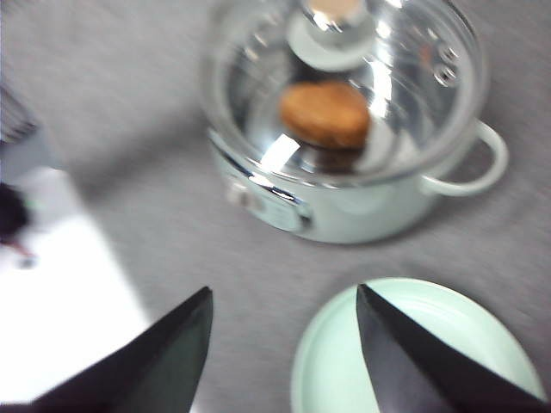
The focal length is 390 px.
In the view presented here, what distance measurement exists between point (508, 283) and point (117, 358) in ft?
1.286

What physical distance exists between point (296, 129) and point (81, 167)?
0.290 meters

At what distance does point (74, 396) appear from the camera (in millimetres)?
68

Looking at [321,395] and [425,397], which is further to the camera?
[321,395]

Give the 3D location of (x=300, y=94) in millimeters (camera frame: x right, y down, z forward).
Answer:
(17, -109, 381)

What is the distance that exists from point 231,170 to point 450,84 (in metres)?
0.209

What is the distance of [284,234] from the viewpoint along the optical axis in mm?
426

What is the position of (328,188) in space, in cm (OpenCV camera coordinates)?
(3.5, -1.3, 29.7)

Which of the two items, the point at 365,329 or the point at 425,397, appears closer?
the point at 425,397

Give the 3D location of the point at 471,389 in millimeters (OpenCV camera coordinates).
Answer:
(34, 33, 70)

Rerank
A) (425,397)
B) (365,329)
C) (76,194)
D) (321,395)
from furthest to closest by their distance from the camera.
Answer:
(76,194) → (321,395) → (365,329) → (425,397)

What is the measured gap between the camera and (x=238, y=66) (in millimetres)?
388

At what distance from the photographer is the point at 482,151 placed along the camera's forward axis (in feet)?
1.452

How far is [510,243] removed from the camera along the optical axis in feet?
1.293

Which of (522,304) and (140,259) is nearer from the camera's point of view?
(522,304)

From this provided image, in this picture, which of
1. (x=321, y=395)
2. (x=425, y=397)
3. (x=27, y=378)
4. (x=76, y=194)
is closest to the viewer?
(x=425, y=397)

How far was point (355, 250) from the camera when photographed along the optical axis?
40.9cm

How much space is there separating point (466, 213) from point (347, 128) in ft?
0.531

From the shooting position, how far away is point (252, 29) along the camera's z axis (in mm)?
390

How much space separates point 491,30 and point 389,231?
34.3 cm

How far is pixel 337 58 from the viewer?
304 mm

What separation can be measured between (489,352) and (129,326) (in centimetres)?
34.4

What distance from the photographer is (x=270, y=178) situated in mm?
312
